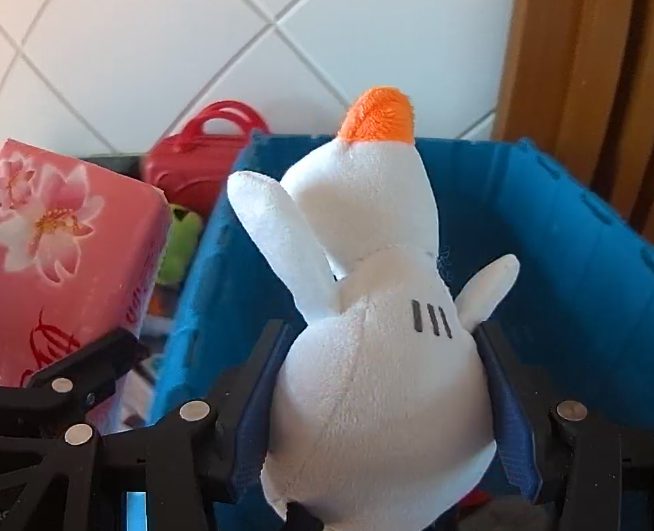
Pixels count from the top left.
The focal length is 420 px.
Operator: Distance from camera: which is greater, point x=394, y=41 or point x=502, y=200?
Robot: point x=394, y=41
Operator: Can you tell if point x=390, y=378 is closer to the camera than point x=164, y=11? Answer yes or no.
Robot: yes
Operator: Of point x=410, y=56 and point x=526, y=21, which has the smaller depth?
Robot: point x=526, y=21
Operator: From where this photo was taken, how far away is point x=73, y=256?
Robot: 13.2 cm
